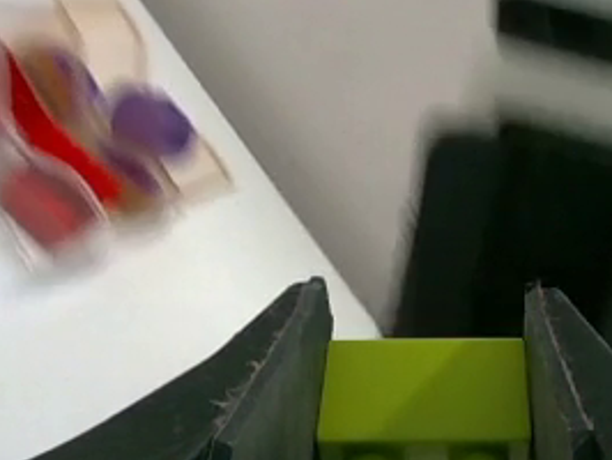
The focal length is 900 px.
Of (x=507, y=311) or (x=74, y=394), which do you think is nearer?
(x=507, y=311)

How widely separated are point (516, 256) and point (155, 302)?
0.423m

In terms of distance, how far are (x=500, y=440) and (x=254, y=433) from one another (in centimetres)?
4.2

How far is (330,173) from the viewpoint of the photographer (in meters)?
0.933

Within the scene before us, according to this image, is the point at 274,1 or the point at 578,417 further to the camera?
the point at 274,1

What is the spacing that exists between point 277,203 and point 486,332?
621mm

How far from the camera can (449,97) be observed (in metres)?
0.874

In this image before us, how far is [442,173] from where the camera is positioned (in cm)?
23.7

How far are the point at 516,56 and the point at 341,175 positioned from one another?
686 millimetres

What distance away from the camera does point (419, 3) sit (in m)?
0.854

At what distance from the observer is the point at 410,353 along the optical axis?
0.135 m

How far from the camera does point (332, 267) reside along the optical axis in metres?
0.908

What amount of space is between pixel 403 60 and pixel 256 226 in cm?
21.9

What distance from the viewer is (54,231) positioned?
0.575m

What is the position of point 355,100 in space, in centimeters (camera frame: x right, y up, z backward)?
(5.1, 13.0, -90.2)

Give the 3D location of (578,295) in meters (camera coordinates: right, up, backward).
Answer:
(0.079, -0.019, -0.253)

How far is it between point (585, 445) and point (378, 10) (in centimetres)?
82.2

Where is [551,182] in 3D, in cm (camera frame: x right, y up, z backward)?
(6.8, 1.3, -24.3)

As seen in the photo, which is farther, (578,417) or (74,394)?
(74,394)

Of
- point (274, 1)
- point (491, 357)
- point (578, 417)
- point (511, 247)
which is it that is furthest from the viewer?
point (274, 1)

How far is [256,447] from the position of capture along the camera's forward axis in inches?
3.82

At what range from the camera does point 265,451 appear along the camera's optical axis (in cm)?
10.2

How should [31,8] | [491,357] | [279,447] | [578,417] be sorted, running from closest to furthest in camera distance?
[578,417], [279,447], [491,357], [31,8]
